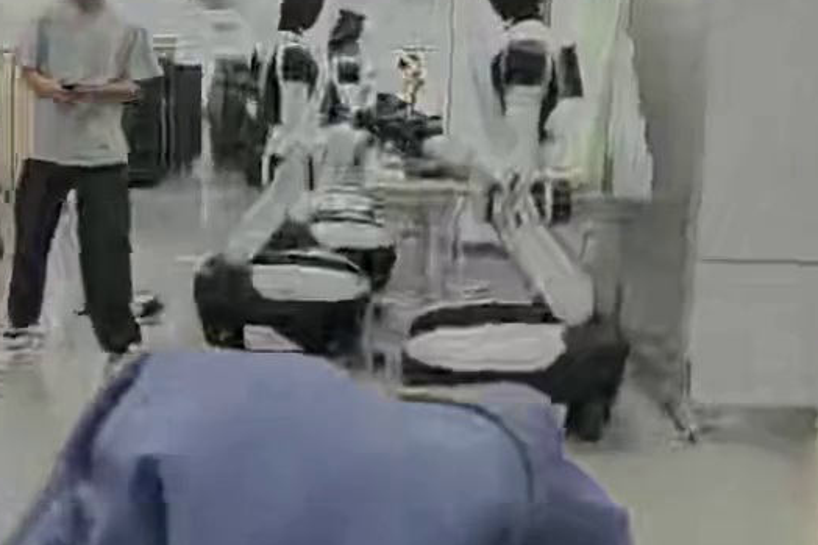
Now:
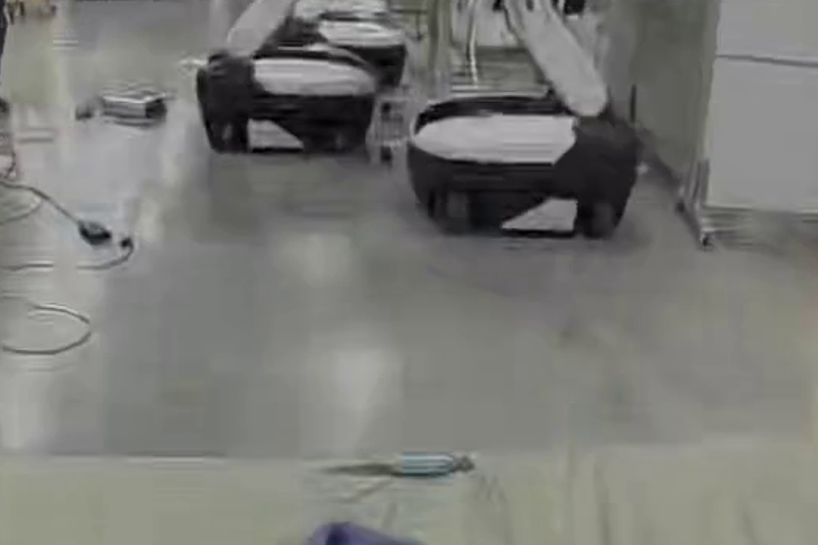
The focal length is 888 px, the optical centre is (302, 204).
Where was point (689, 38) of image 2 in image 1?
[671, 237]
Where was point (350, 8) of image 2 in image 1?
[342, 209]
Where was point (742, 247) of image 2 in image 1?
[726, 440]
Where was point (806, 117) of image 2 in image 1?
[785, 316]
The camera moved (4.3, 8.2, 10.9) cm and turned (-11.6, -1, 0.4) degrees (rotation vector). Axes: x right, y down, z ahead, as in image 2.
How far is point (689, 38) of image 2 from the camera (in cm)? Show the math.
Same point in image 1: (671, 237)
Lens distortion: too large to triangulate
Estimated depth ≈ 276.5 cm
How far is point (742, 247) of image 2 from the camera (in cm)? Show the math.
Same point in image 1: (726, 440)
Lens distortion: too large to triangulate
Estimated depth ≈ 255.7 cm
